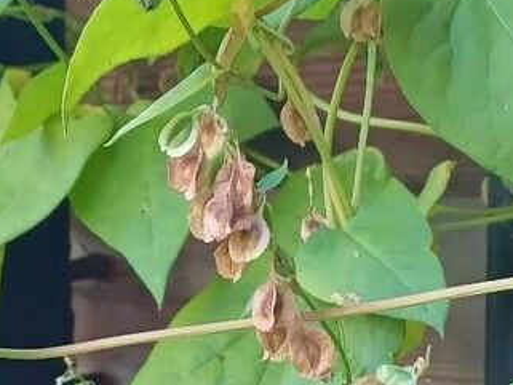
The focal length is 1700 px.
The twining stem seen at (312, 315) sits 26 centimetres from the camera.
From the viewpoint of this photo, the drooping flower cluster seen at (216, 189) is 24 centimetres away.
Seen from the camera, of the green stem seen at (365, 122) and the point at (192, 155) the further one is the green stem seen at (365, 122).
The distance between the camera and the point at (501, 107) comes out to 28 centimetres.
